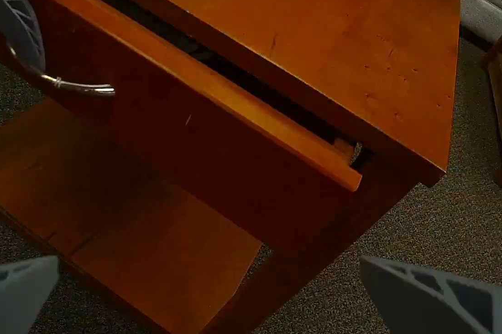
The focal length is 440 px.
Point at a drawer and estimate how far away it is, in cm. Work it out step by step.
Location: (264, 171)
Edge pixels: (43, 33), (334, 216)
Apparent size = √((334 - 43)² + (216 - 33)²) = 344 px
Actual size ≈ 25.6 cm
Depth = focal length · actual size / apparent size = 440 · 25.6 / 344 = 32.7 cm
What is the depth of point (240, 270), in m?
0.764
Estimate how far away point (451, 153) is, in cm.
143.6
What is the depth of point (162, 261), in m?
0.728
